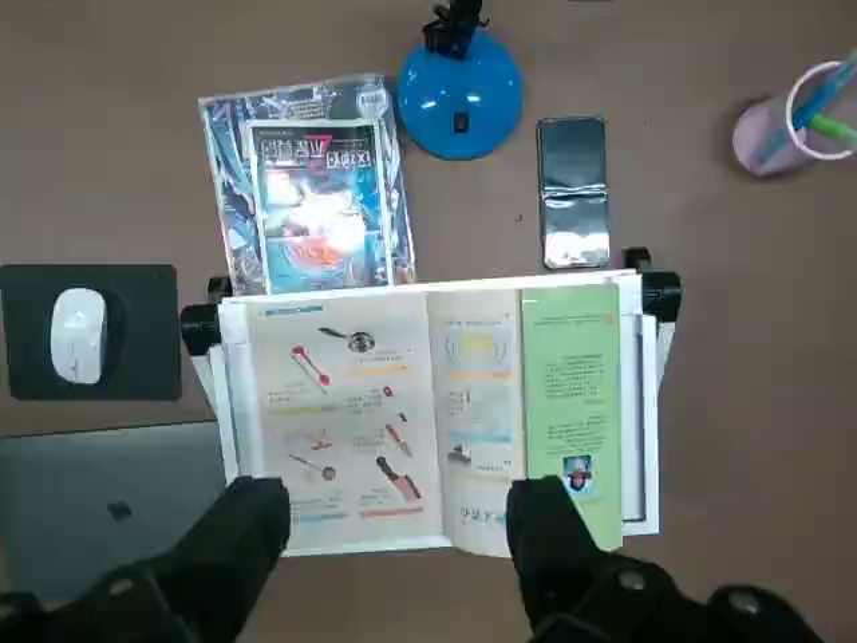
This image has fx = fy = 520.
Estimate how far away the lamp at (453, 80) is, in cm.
57.5
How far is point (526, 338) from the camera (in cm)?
43.4
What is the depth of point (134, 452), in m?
0.62
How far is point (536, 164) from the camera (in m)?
0.59
